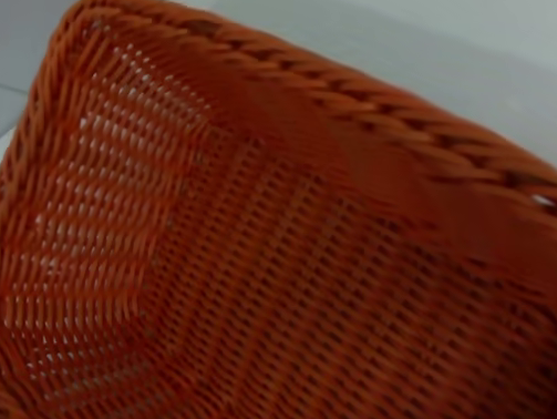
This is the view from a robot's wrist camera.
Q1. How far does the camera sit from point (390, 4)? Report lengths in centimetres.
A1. Estimated at 31.3 cm.

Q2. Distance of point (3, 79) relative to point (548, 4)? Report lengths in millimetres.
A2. About 302 mm.

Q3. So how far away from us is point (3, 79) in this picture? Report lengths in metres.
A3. 0.405 m.

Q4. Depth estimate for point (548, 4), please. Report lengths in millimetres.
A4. Looks like 270 mm.

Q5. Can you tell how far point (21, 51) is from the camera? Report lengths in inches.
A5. 15.4 in or so.

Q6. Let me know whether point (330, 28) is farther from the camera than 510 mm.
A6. no

